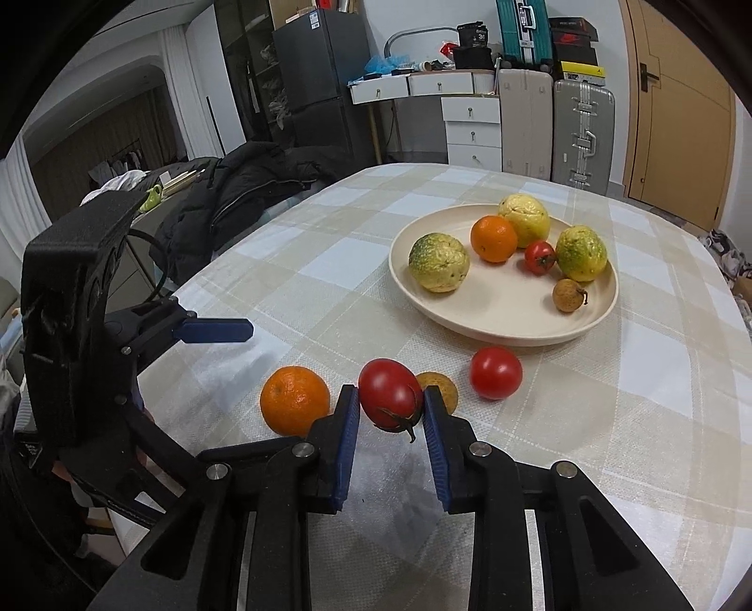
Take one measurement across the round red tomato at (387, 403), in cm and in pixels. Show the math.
Physical size ~ 2.8 cm
Endpoints: (378, 426), (404, 366)
Size in pixels = sqrt((404 - 378)**2 + (426 - 366)**2) = 65 px
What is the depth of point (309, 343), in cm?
21.1
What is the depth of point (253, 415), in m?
0.172
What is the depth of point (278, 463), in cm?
7.2
